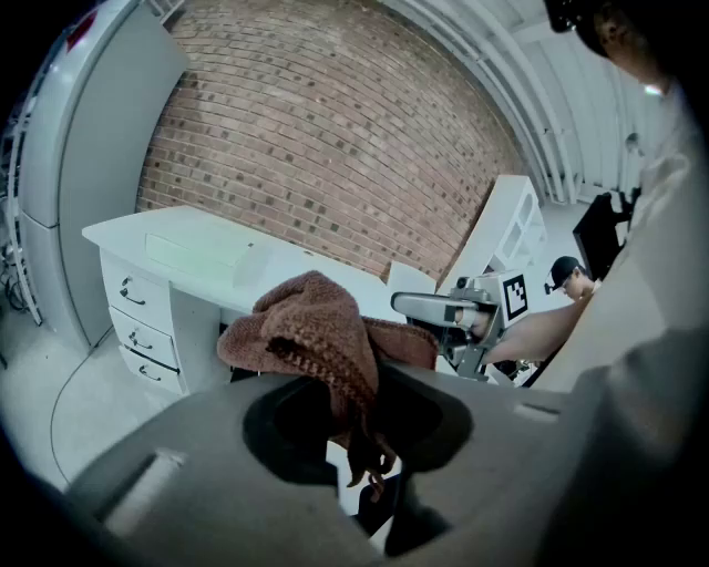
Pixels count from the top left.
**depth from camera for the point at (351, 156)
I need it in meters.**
roughly 0.769m

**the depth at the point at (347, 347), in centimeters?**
roughly 8.1cm

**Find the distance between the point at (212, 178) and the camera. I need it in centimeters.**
roughly 62.0cm

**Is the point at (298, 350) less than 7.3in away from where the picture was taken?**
yep

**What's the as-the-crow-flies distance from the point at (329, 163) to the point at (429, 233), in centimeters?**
roughly 78.4cm

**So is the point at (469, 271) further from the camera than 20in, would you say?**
yep

